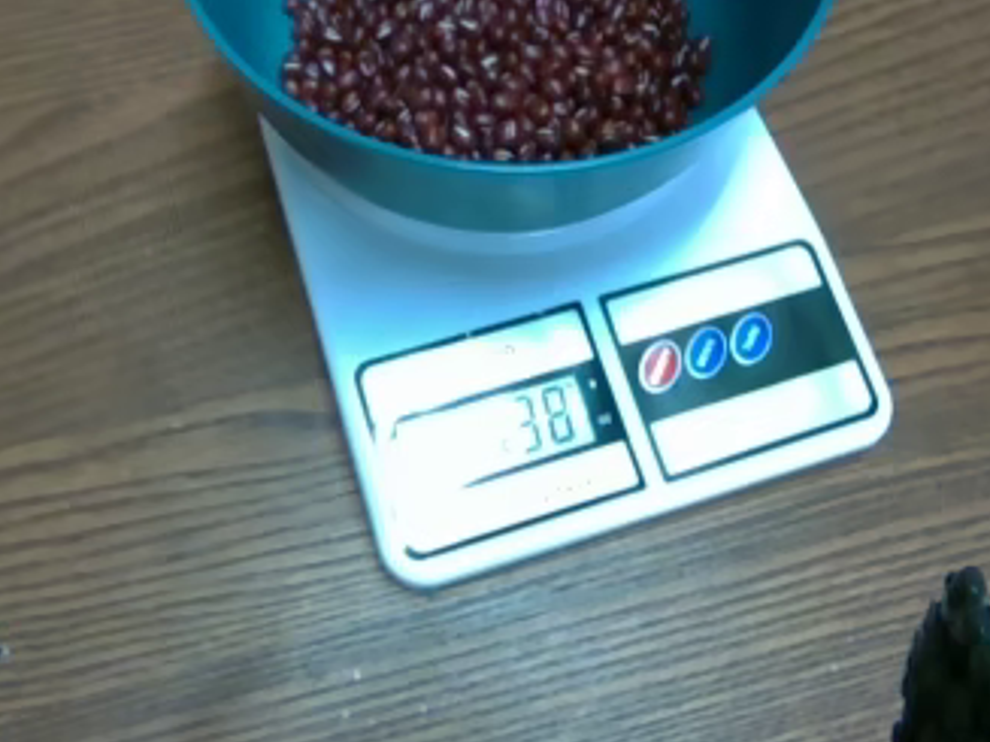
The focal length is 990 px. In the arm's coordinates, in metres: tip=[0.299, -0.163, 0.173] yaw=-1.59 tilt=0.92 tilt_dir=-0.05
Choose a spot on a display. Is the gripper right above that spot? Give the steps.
Display: at (504, 422)
Where the gripper would land: (424, 731)
Gap right in the image ~ 0.019 m
Gap up in the image ~ 0.078 m
Image right, in the arm's axes = (cos(yaw), sin(yaw)) = (cos(-1.59), sin(-1.59)) = (-0.019, -1.000)
Image up, in the arm's axes = (-sin(yaw), cos(yaw)) = (1.000, -0.019)
Move = gap right * image right + gap up * image up = 0.019 * (-0.019, -1.000) + 0.078 * (1.000, -0.019) = (0.078, -0.020) m
Target = tip + move = (0.299, -0.163) + (0.078, -0.020) = (0.377, -0.183) m
Distance to move = sqrt(0.078**2 + (-0.020)**2) = 0.081 m
Lined up (within 0.02 m)? 0.081 >= 0.02, so no
